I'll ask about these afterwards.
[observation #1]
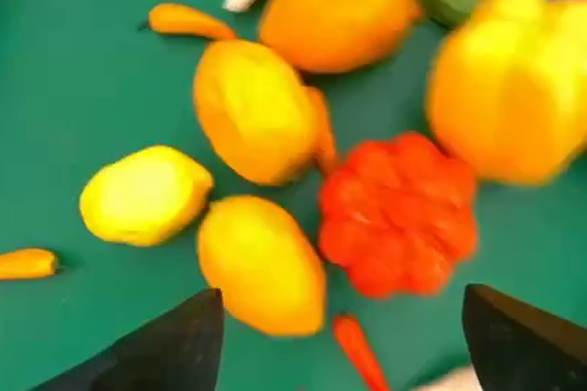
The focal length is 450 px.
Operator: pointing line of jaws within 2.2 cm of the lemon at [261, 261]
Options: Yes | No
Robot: No
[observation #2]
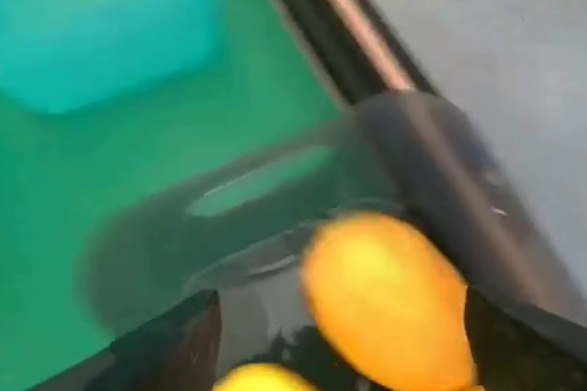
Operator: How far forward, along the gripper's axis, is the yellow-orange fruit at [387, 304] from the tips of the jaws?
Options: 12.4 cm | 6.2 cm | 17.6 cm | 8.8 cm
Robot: 6.2 cm
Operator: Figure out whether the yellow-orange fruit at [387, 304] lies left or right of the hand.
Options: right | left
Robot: right
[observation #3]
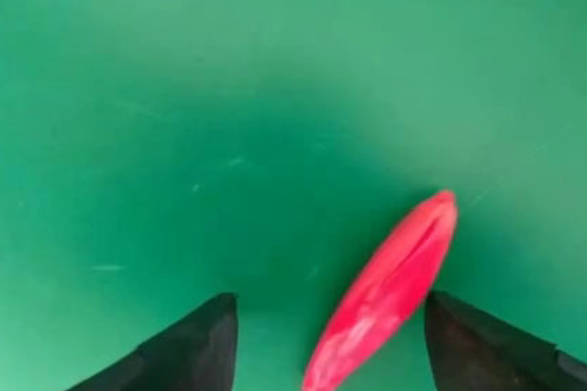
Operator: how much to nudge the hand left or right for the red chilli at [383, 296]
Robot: 1.2 cm right
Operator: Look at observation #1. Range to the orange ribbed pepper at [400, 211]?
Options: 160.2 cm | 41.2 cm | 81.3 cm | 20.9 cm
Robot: 20.9 cm
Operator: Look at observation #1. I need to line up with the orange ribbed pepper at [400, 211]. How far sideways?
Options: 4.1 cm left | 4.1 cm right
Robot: 4.1 cm right
